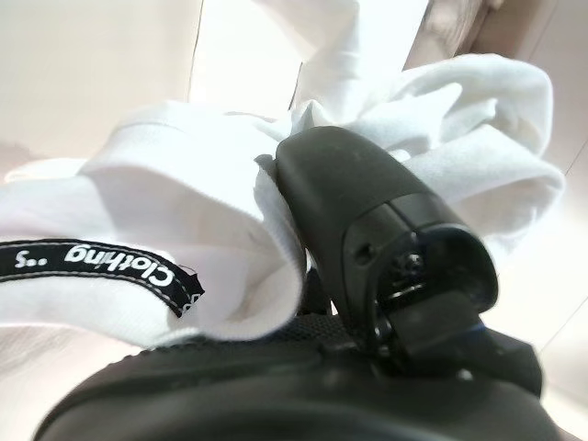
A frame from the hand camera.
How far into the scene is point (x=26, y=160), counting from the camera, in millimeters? The depth is 407mm.
